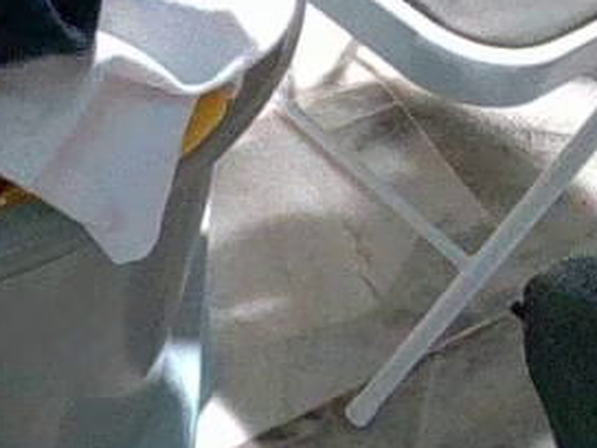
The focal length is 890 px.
- the spot at pixel x=53, y=165 depth estimate: 8.0 in.
- nearest to cam (the spot at pixel x=290, y=389|the spot at pixel x=383, y=108): The spot at pixel x=290, y=389.
- viewer distance to the spot at pixel x=49, y=110: 7.8 in.
- Euclidean the spot at pixel x=49, y=110–the spot at pixel x=290, y=389: 27.7 in.
- the spot at pixel x=451, y=420 camera depth: 34.7 in.
